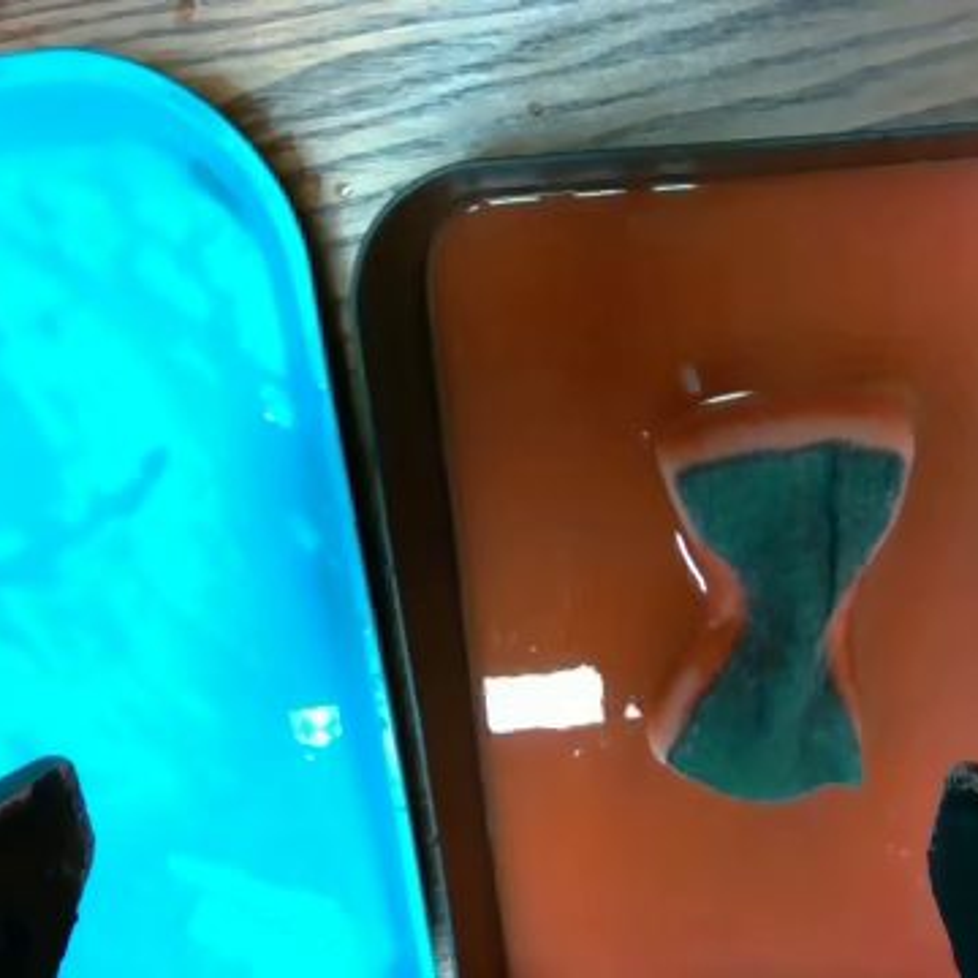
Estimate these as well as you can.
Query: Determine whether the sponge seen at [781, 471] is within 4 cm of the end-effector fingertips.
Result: No.
